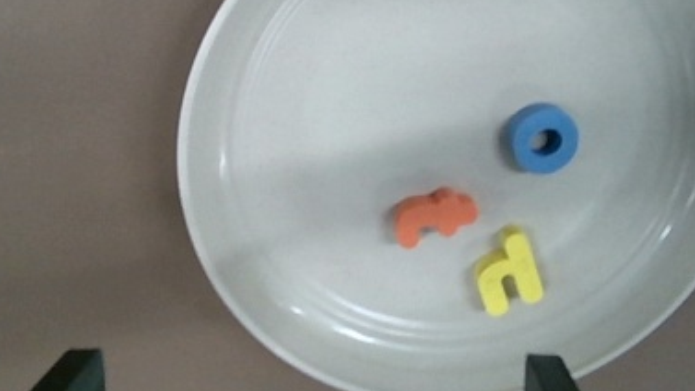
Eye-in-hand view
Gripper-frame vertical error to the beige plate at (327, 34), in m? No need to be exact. 0.08 meters up
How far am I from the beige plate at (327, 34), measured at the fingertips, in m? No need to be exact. Around 0.11 meters
